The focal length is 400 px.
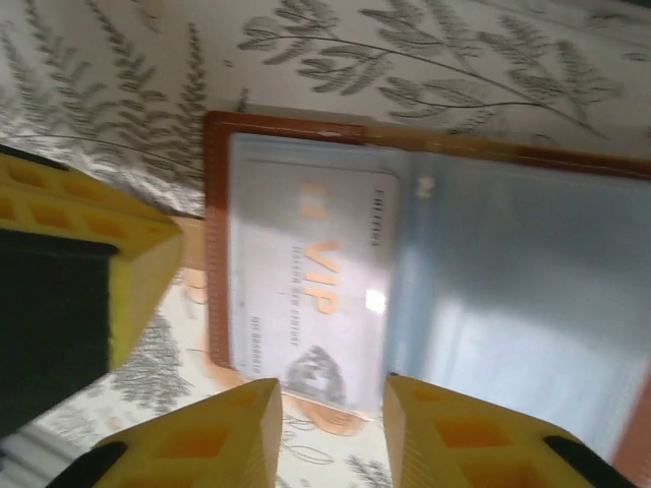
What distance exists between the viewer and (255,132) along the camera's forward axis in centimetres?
13.2

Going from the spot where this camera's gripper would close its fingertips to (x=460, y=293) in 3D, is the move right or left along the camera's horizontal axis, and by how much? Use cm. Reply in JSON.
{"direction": "right", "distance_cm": 3.8}

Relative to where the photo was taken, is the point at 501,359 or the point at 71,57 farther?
the point at 71,57

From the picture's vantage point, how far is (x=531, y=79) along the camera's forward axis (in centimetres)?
10.7

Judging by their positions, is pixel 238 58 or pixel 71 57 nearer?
pixel 238 58

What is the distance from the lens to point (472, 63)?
110 millimetres

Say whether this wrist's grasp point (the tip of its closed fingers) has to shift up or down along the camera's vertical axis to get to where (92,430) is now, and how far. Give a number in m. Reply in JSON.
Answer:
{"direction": "down", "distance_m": 0.072}

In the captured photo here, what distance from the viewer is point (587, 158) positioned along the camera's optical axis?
0.11 meters

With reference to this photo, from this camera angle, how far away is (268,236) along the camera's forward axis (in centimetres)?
13.6

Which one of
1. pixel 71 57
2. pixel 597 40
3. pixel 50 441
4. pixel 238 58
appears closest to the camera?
pixel 597 40

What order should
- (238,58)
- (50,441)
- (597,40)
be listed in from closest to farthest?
(597,40), (238,58), (50,441)

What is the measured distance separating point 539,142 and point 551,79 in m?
0.02

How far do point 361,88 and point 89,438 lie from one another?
0.804 ft

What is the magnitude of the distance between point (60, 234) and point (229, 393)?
47 millimetres

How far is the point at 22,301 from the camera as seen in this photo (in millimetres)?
73

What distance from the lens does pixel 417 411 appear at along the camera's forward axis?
72mm

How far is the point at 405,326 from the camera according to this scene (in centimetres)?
12.6

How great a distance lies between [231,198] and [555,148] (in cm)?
10.2

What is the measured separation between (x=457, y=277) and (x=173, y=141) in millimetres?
112

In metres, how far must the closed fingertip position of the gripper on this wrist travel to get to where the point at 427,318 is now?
0.04

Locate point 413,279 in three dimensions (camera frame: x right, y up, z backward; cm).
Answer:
(2.6, -1.1, -12.1)

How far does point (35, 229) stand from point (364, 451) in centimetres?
14.6

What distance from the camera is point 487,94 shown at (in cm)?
11.1

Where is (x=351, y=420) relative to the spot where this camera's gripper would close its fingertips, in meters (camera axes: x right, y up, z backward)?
(0.008, -0.037, -0.070)

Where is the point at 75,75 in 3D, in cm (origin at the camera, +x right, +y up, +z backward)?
(-9.9, 6.6, -15.3)

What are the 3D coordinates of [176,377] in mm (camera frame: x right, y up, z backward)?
(-73, -64, -188)
